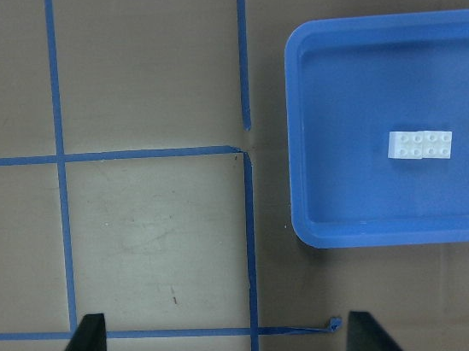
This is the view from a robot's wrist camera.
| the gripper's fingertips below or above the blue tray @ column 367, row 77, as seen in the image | Below. |
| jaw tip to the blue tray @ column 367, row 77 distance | 16in. |
